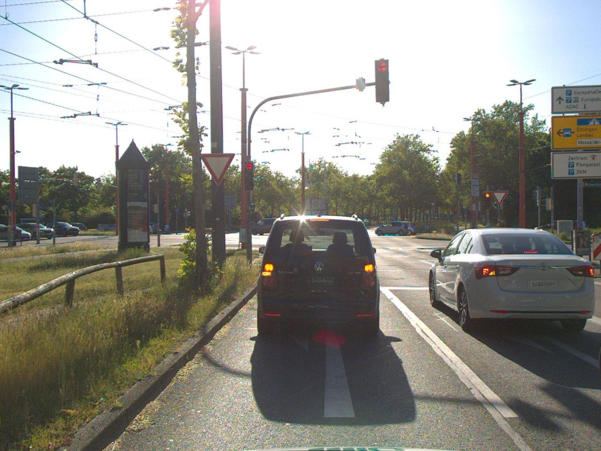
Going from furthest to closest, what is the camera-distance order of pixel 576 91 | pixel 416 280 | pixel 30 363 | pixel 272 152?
pixel 272 152 → pixel 576 91 → pixel 416 280 → pixel 30 363

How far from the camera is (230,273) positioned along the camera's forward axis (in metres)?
14.1

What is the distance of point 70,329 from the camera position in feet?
21.1

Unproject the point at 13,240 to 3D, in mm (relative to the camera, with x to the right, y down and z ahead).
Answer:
(-23706, 1209, 51127)

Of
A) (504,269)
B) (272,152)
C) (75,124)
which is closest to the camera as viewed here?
(504,269)

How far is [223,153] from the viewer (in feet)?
47.7

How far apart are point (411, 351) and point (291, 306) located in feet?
5.30

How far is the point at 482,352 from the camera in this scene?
7343 millimetres

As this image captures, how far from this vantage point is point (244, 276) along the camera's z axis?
14.1m

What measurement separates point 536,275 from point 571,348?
101cm

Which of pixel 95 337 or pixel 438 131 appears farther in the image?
pixel 438 131

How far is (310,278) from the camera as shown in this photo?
26.4ft

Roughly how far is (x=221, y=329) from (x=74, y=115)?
15.9 meters

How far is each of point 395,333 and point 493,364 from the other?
80.3 inches

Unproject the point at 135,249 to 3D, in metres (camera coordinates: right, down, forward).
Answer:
(-7.17, 1.00, 26.78)

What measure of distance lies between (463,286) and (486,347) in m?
1.77

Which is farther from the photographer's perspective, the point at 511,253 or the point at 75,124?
the point at 75,124

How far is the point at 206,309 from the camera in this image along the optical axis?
9659 millimetres

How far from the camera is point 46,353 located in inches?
214

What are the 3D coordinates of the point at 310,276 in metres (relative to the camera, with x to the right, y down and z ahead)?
(0.13, 0.64, 8.05)

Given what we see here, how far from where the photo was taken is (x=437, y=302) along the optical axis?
11434mm

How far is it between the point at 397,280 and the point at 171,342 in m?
10.4

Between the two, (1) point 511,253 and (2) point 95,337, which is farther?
(1) point 511,253
